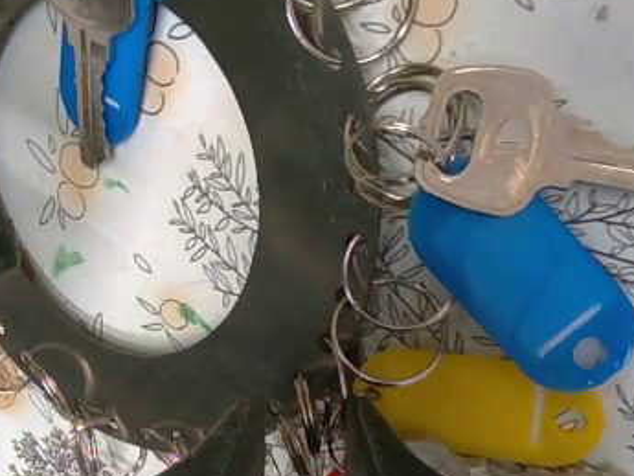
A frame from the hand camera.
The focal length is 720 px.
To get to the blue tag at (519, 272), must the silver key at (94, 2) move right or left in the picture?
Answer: right
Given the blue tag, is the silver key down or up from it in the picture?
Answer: up
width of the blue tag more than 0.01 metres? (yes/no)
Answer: yes
